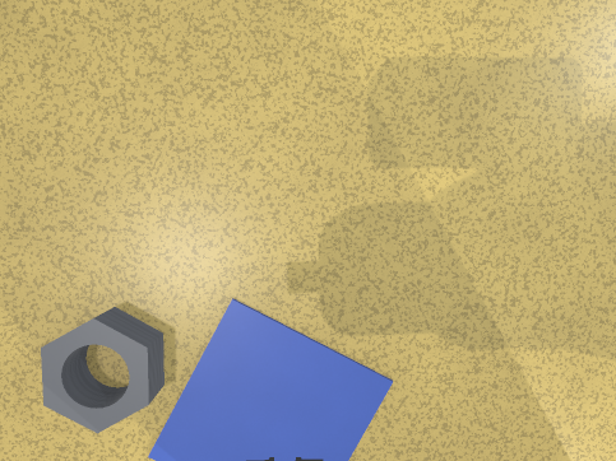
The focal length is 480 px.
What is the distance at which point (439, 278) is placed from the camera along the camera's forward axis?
199 mm

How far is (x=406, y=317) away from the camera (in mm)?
200

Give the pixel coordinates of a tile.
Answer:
(268, 406)

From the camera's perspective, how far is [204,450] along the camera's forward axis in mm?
201

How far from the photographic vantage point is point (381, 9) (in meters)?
0.193

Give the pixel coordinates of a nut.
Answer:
[83, 389]

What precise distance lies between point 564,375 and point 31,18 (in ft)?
0.856

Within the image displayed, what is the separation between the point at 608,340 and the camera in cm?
20.1

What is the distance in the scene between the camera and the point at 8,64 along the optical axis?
0.194 metres

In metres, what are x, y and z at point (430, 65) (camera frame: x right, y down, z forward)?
(0.049, -0.066, 0.194)

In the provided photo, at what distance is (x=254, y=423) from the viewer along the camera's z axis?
0.200 metres

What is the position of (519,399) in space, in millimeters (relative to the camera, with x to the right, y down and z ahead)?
(93, 74, 203)

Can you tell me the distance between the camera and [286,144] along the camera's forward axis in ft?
0.643
